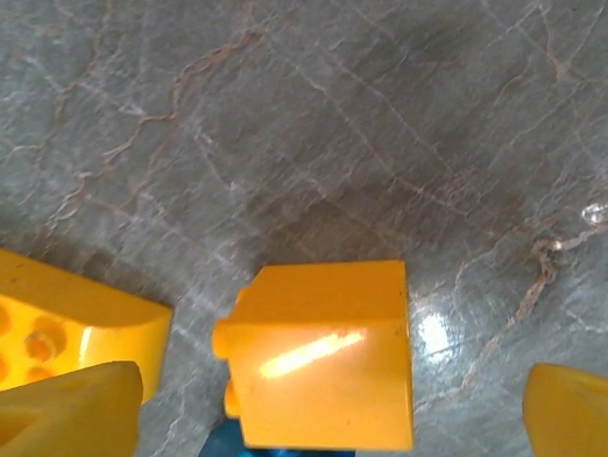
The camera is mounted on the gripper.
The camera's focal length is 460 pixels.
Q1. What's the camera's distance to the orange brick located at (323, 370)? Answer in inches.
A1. It's about 3.7 inches away.

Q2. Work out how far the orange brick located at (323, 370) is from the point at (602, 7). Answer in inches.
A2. Estimated: 3.8 inches.

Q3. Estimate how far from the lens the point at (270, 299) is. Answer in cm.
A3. The point at (270, 299) sits about 10.6 centimeters away.

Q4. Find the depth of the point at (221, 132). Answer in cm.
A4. The point at (221, 132) sits about 11.6 centimeters away.

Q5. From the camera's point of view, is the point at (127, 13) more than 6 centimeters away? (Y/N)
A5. Y

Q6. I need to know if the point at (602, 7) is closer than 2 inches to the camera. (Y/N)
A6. N

